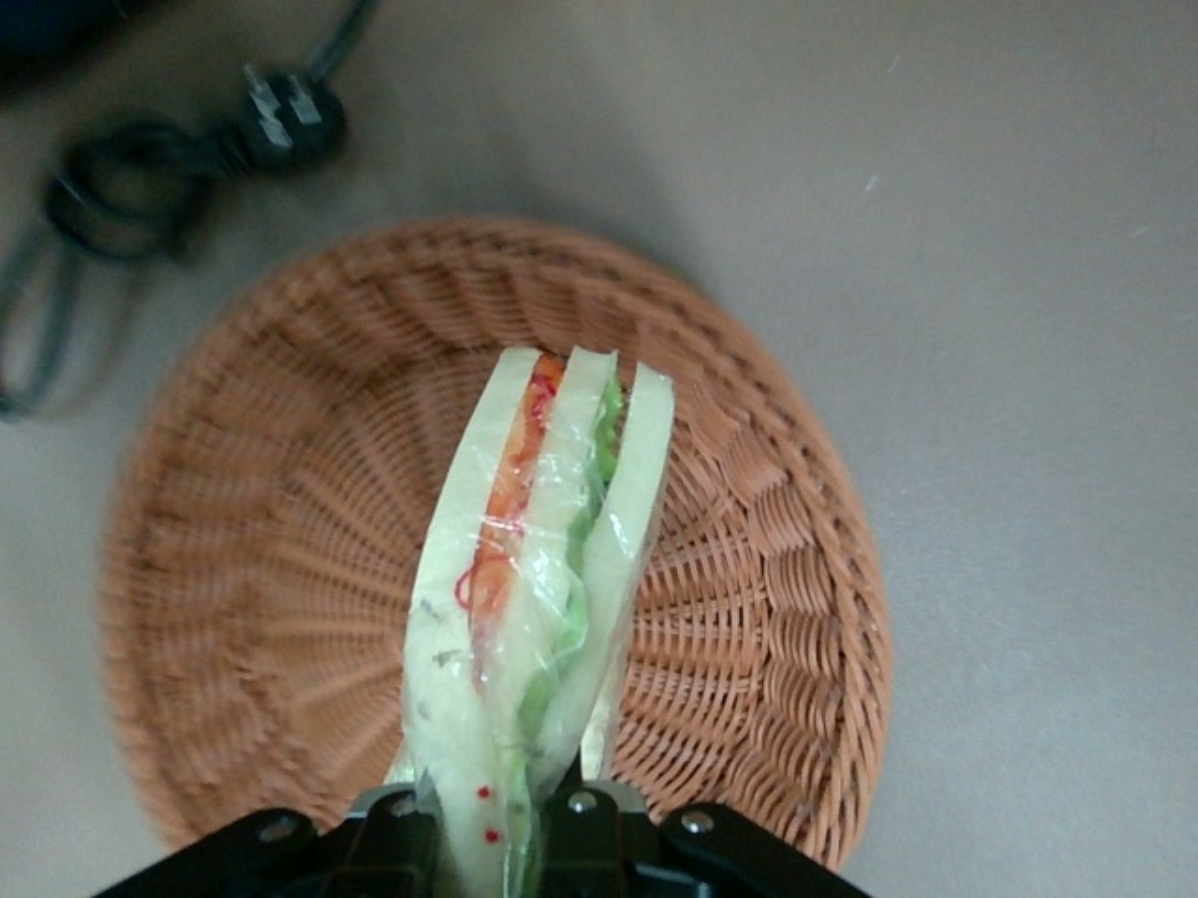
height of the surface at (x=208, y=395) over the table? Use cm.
Its height is 5.3cm.
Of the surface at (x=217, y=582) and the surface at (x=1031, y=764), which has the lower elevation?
The surface at (x=1031, y=764) is lower.
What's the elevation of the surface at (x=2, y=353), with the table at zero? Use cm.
Its height is 0.0cm.
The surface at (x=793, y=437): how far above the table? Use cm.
It's 4.6cm up.
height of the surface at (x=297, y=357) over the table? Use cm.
It's 4.2cm up.
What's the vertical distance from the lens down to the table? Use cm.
It's 28.2cm up.
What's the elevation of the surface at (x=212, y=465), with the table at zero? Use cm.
It's 4.3cm up.
